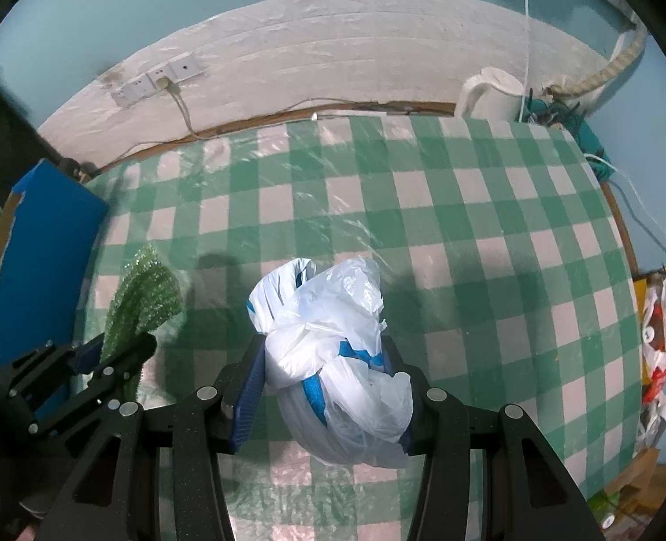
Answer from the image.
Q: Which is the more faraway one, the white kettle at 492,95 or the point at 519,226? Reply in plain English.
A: Of the white kettle at 492,95 and the point at 519,226, the one sitting further away is the white kettle at 492,95.
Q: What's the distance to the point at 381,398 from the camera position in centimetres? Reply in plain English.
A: The camera depth at the point at 381,398 is 7.9cm.
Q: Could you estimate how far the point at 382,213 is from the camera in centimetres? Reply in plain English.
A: The point at 382,213 is at a depth of 21.8cm.
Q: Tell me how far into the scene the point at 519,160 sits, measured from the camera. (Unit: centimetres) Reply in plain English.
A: Looking through the camera, the point at 519,160 is about 21.5cm away.
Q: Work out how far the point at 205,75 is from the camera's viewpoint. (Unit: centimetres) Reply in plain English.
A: The point at 205,75 lies at roughly 56.8cm from the camera.
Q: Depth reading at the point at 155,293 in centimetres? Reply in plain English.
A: The point at 155,293 has a depth from the camera of 14.5cm.
